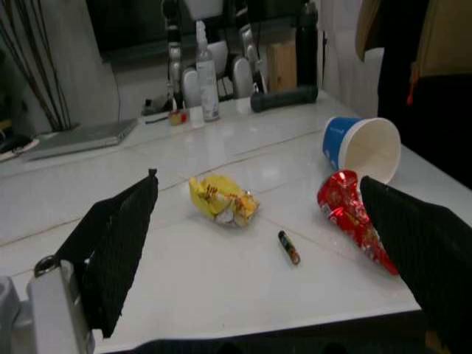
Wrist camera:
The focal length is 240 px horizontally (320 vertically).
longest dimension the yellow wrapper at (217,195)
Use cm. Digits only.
10.1
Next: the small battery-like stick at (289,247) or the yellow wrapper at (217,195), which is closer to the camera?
small battery-like stick
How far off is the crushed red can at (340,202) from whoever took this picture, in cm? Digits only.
29.3
